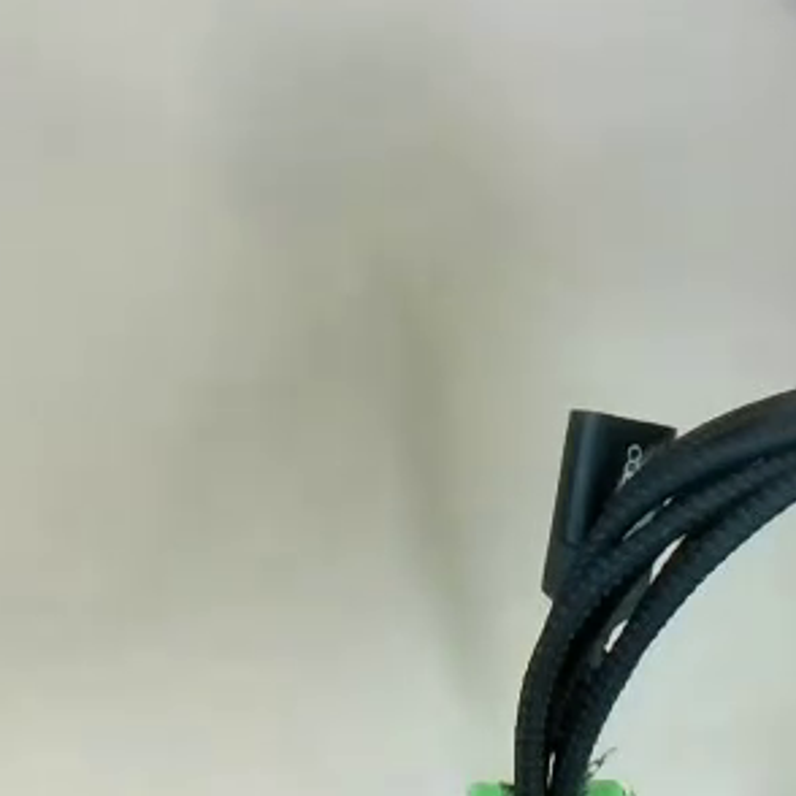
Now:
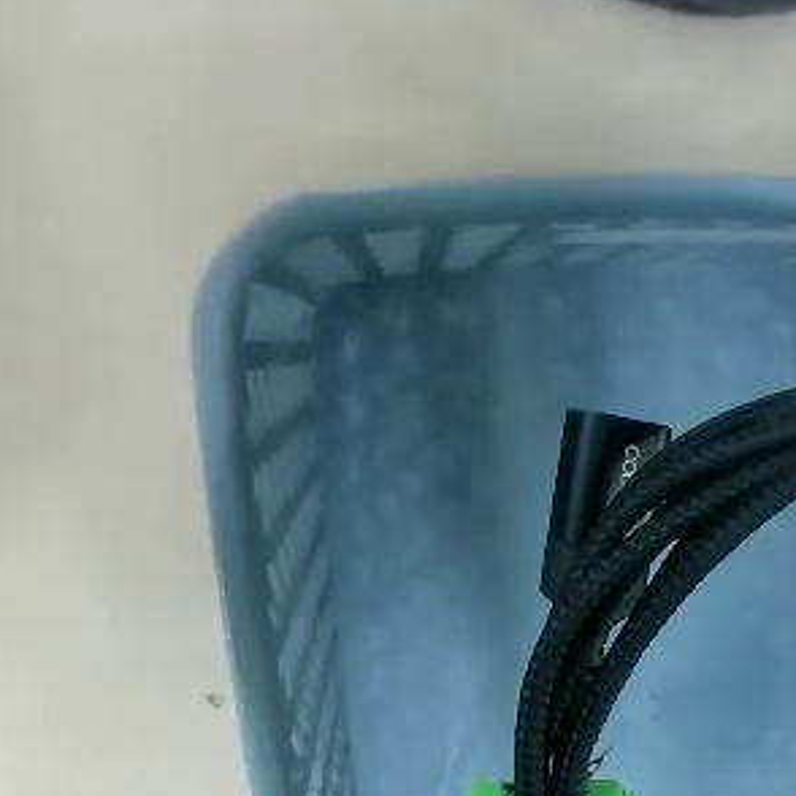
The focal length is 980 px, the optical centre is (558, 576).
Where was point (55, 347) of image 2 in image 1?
out of view
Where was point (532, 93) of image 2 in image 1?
out of view
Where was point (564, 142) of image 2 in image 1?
out of view
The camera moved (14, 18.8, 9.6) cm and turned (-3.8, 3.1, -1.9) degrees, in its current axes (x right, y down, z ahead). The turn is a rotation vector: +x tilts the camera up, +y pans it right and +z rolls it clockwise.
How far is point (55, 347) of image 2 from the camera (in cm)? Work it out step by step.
In image 1: out of view, so can't triangulate
Estimated depth ~ 26.2 cm
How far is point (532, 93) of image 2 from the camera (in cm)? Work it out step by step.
In image 1: out of view, so can't triangulate
Estimated depth ~ 26.8 cm
